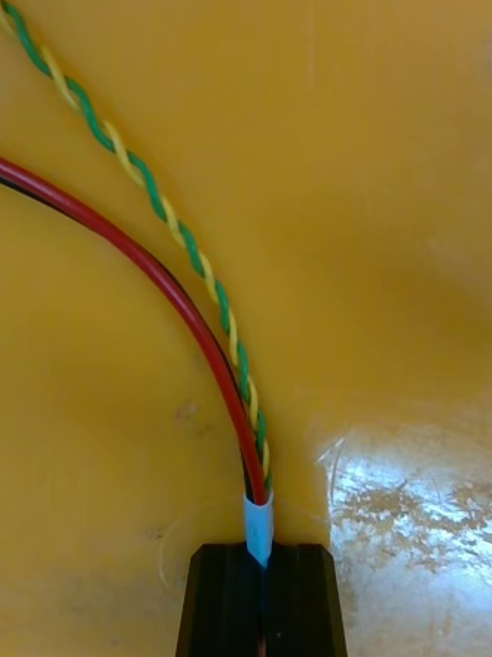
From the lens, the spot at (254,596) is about 9.6 centimeters away.
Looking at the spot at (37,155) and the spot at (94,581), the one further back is the spot at (94,581).
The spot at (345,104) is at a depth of 6.8 centimeters.
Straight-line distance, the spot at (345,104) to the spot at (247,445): 5.1 centimeters.
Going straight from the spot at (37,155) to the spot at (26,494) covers 5.6 centimeters.
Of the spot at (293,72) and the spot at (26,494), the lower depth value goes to the spot at (293,72).
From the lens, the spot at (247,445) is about 9.1 centimeters away.
